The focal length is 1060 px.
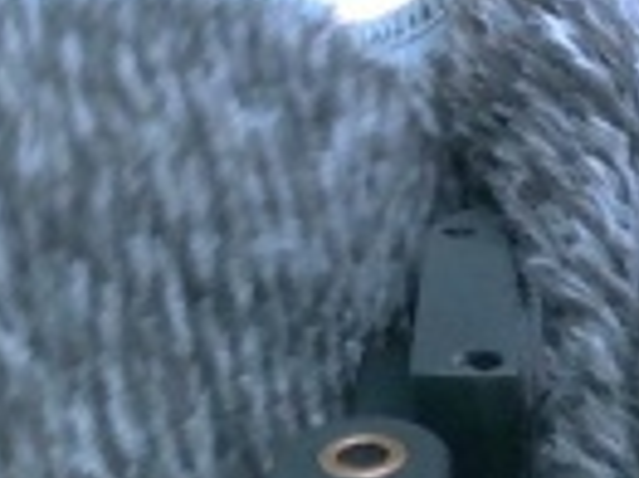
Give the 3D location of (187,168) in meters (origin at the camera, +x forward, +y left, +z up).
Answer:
(0.105, 0.012, 0.007)

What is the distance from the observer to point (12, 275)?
103 millimetres

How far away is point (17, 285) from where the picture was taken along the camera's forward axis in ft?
0.338

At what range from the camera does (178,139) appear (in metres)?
0.105

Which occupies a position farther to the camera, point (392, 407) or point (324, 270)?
point (324, 270)

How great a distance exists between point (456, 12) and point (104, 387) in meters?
0.052

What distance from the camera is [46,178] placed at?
0.340 feet

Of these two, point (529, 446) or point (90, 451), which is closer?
point (529, 446)

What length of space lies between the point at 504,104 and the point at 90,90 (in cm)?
3.9

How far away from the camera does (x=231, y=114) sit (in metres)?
0.106

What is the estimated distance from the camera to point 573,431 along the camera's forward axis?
0.295 ft

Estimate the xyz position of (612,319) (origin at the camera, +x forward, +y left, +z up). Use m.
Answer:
(0.093, -0.026, -0.007)

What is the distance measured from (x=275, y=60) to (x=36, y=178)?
0.081ft

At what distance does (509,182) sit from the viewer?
10.3 cm

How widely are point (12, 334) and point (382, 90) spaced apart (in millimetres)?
44

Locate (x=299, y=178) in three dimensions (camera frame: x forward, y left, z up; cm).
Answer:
(10.8, 0.1, 0.6)

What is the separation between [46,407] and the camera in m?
0.104

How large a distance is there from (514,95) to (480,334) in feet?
0.096

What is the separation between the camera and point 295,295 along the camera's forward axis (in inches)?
4.24

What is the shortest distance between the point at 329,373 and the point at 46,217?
3.1 centimetres
